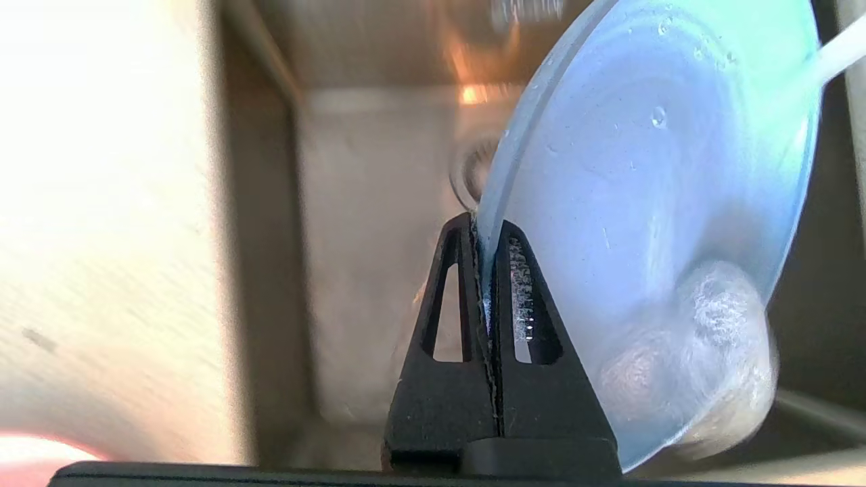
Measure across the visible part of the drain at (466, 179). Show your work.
Actual size: about 8.3 cm
Endpoints: (459, 202), (479, 138)
Size in the image = sqrt((479 - 459)^2 + (202 - 138)^2) = 67 px
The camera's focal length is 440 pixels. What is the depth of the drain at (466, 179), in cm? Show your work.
Distance from the camera = focal length * actual size / size in the image = 440 * 8.3 / 67 = 54.5 cm
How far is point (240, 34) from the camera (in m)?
0.352
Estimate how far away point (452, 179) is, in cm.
53.0
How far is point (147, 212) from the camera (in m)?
0.280
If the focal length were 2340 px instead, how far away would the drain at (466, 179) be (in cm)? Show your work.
Distance from the camera = focal length * actual size / size in the image = 2340 * 8.3 / 67 = 289.9 cm
